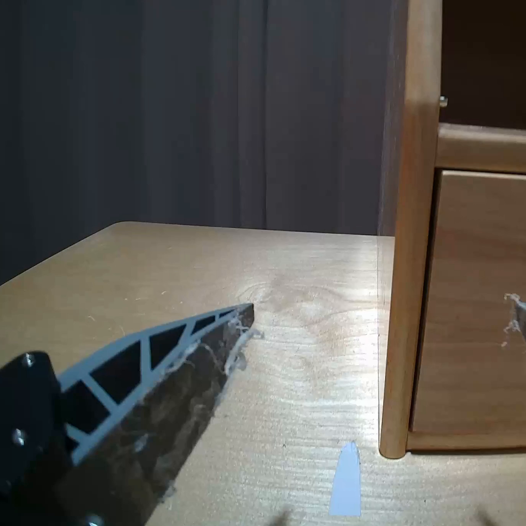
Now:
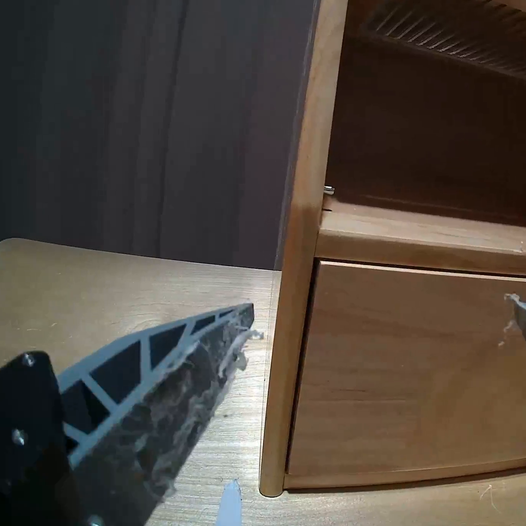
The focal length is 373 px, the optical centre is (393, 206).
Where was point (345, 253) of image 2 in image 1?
[472, 160]
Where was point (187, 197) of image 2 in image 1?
[288, 179]
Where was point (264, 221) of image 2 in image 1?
[362, 197]
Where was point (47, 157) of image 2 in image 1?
[154, 154]
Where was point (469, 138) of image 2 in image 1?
out of view
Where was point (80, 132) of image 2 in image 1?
[182, 127]
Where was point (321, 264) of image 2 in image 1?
[444, 175]
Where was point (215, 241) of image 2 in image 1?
[317, 220]
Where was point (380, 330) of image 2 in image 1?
[518, 255]
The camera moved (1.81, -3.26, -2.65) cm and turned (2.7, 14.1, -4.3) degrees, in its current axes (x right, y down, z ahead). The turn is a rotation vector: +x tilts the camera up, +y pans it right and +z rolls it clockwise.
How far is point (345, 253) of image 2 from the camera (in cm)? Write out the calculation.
Same point in image 1: (472, 160)
Lens distortion: small
With the camera's turn undone = (472, 160) rotated by (-2.7, -14.1, 4.3) degrees = (381, 181)
Shift in y = 181 − 253 = -72 px
Pixels from centre = 181 − 206 = -25 px
Depth = (focal length × move down − pixels from centre × move ahead) / shift = (373 × (-3.26) − (-25) × (-2.65)) / (-72) = (-1215.98 − 66.25) / (-72) = -1282.23 / (-72) = 17.8 cm
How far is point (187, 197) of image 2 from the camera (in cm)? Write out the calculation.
Same point in image 1: (288, 179)
Lens distortion: too large to triangulate
Depth ≈ 87.6 cm
